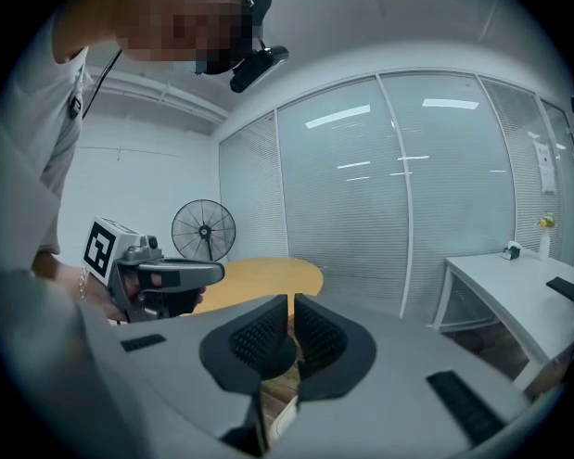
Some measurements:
The distance between the lens and the standing fan near (205, 229) is 157.3 centimeters.
By my estimate, pixel (339, 143) is 102.5 centimeters from the camera.
The depth offset of pixel (361, 188) relative to pixel (189, 286) is 87.9 centimeters.
